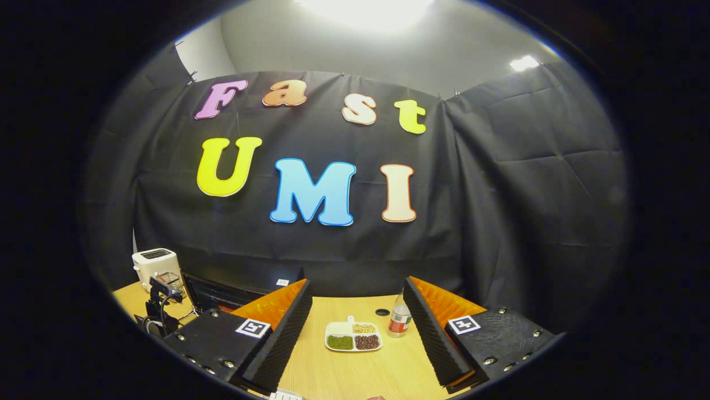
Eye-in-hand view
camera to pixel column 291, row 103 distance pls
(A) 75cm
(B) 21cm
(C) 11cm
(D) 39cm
A
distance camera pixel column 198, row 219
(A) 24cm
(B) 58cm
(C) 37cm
B
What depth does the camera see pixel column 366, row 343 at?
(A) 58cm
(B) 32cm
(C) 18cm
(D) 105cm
B
